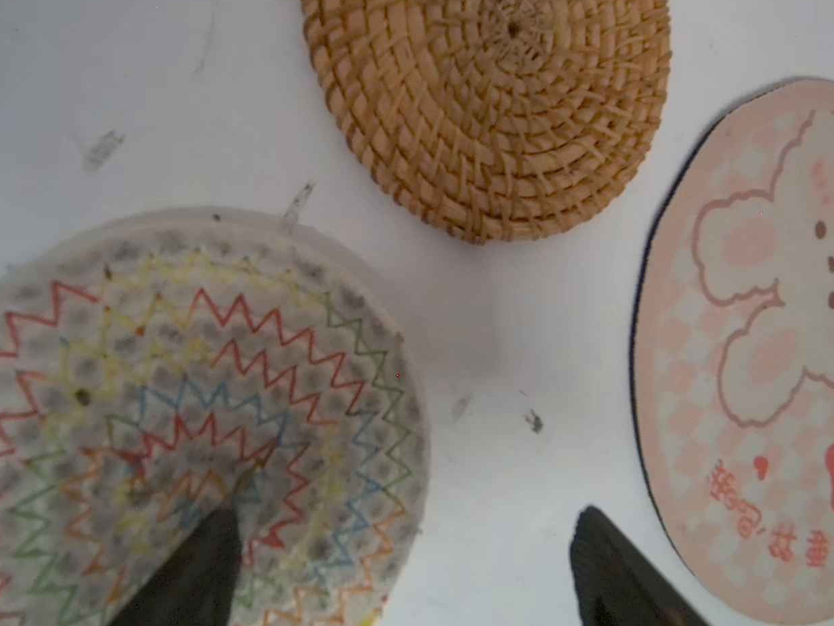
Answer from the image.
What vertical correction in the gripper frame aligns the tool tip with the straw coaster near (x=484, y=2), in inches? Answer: up: 3.6
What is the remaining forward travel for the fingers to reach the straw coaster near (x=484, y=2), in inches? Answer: 2.8
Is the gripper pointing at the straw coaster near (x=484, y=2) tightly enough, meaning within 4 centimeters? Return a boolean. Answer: False
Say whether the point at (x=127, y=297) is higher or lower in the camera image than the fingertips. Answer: Higher
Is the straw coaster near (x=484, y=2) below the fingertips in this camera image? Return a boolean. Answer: False
